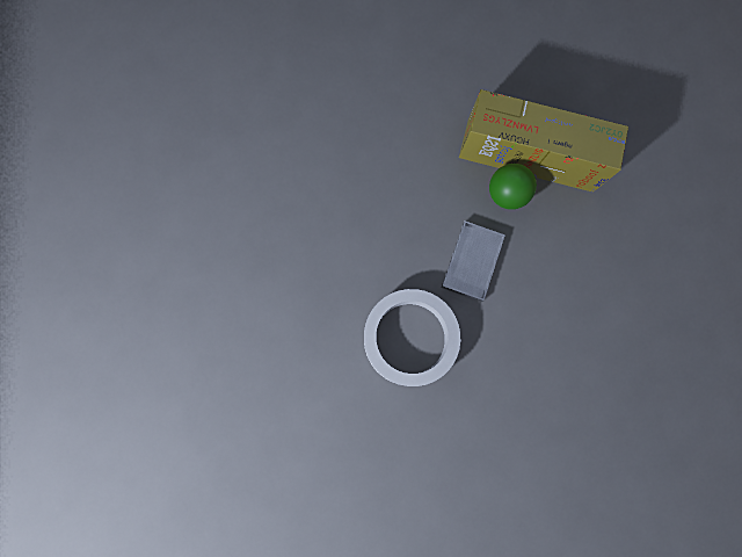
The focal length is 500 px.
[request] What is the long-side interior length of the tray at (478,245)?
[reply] 7.6 cm
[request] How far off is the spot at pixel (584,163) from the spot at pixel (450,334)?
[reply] 22.9 cm
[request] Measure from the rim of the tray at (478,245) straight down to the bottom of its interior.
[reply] 0.9 cm
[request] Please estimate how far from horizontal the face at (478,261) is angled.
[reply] 0°
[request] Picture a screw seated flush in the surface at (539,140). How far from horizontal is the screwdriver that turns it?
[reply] 90°
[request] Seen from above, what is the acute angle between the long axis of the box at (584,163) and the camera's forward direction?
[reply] 80°
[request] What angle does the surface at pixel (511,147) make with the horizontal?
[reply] 88°
